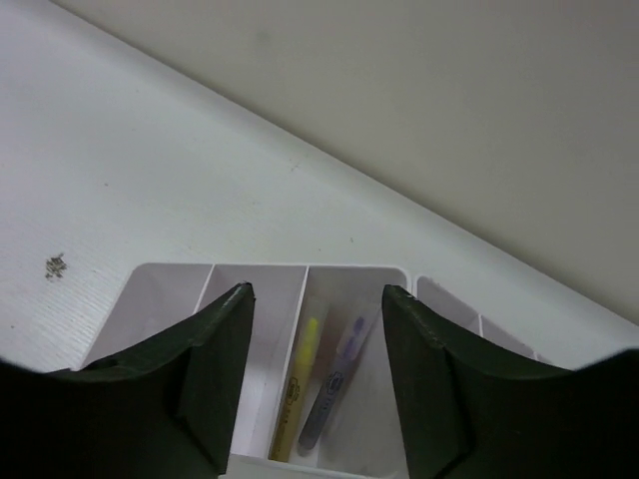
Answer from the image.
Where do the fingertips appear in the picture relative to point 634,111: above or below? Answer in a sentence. The fingertips appear below point 634,111 in the picture.
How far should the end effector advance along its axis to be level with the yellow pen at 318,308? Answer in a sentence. Measured along the approach axis, the fingertips are short of the yellow pen at 318,308 by 3.1 centimetres.
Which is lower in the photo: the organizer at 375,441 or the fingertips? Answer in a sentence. In the photo, the organizer at 375,441 appears lower than the fingertips.
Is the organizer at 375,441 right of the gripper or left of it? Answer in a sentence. Compared with the jaws, the organizer at 375,441 is off to the right.
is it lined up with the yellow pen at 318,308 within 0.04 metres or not No
